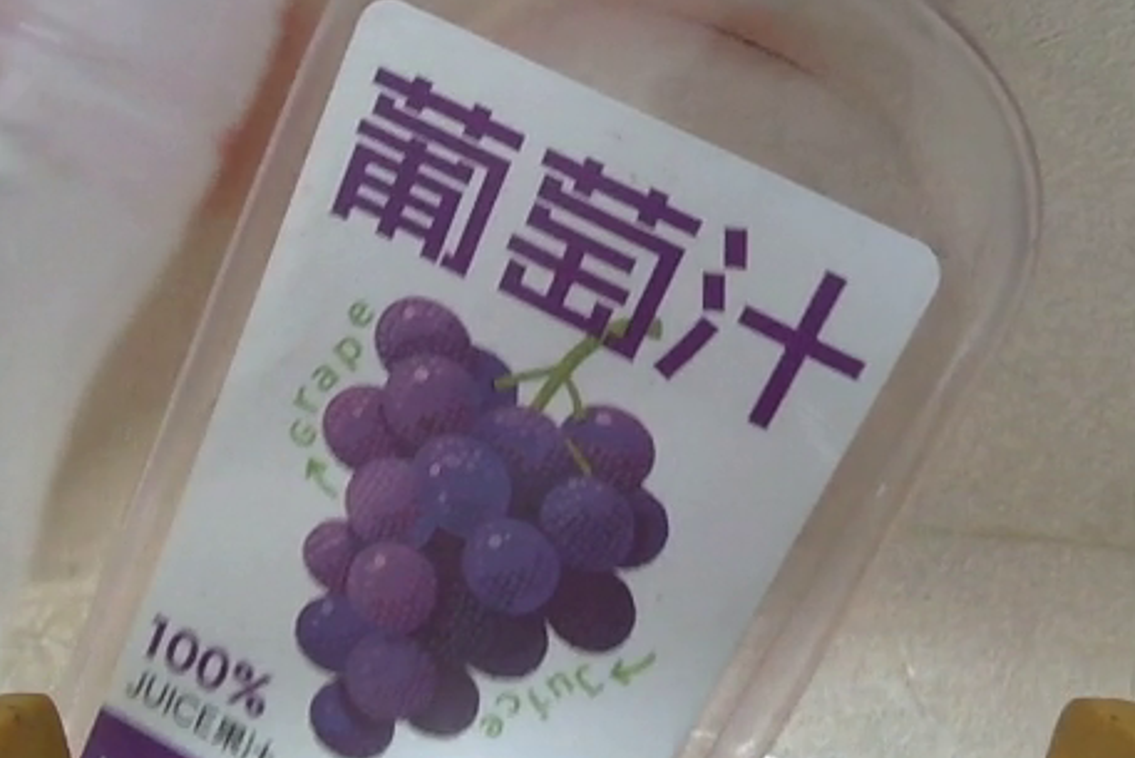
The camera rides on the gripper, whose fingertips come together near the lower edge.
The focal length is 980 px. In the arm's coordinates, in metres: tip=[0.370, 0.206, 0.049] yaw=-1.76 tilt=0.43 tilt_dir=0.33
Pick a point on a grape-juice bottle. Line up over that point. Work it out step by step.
Grape-juice bottle: pixel (629, 267)
Spot straight below the gripper: (555, 744)
Gap right in the picture ≈ 0.009 m
Gap up in the picture ≈ 0.045 m
Picture right, in the arm's axes = (cos(yaw), sin(yaw)) = (cos(-1.76), sin(-1.76)) = (-0.188, -0.982)
Picture up, in the arm's axes = (-sin(yaw), cos(yaw)) = (0.982, -0.188)
Move = gap right · picture right + gap up · picture up = 0.009 · (-0.188, -0.982) + 0.045 · (0.982, -0.188) = (0.042, -0.017) m
Target = tip + move = (0.370, 0.206) + (0.042, -0.017) = (0.412, 0.189) m
Length of the move = √(0.042² + (-0.017)²) = 0.045 m
Lined up before the move (within 0.02 m)? 0.045 ≥ 0.02, so no
